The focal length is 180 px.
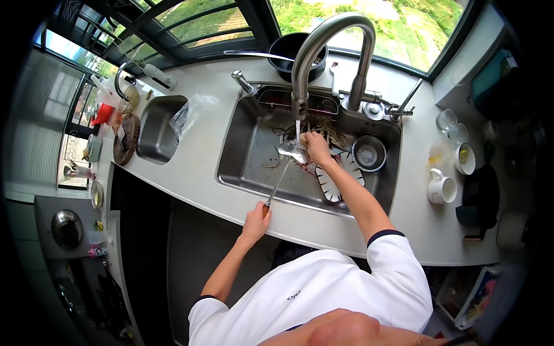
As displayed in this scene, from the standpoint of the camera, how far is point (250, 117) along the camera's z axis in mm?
794

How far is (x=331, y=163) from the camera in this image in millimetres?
504

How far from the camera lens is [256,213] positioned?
49.6 cm

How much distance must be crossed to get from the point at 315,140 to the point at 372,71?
0.328m

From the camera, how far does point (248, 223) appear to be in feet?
1.599

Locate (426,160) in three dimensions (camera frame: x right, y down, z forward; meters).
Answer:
(0.503, -0.040, 0.440)

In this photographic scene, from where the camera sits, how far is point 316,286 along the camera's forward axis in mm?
231

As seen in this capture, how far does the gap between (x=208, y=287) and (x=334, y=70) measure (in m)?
0.797

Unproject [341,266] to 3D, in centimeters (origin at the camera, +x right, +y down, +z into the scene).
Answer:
(12.0, 17.6, 28.2)

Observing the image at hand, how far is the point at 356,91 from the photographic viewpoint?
1.460 ft

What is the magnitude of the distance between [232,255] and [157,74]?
0.848 metres

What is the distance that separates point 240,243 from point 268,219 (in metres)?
0.110

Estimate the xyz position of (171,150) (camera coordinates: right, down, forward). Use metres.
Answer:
(-0.659, -0.135, 0.961)

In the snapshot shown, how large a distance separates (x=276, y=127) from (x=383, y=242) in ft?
2.269

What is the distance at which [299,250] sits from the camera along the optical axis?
514 mm

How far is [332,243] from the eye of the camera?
0.529m

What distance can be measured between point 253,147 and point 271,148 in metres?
0.086

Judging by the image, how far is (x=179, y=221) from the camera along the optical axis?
212.7cm
